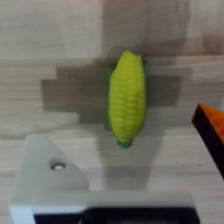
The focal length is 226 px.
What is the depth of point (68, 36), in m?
0.199
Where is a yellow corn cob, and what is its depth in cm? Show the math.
Position in the image: (127, 102)
Edge pixels: (125, 147), (129, 50)
Size in pixels = sqrt((129 - 125)^2 + (147 - 50)^2) = 97 px
Actual size ≈ 9.2 cm
Depth = focal length * actual size / size in pixels = 226 * 9.2 / 97 = 21.4 cm
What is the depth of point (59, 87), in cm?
21.8
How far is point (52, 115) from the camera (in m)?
0.230
